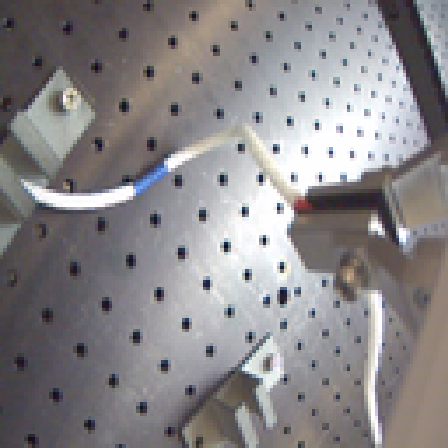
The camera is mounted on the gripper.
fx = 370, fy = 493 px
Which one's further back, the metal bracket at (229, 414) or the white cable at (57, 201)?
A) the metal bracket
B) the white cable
A) the metal bracket
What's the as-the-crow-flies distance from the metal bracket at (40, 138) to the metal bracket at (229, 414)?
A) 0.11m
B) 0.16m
B) 0.16m
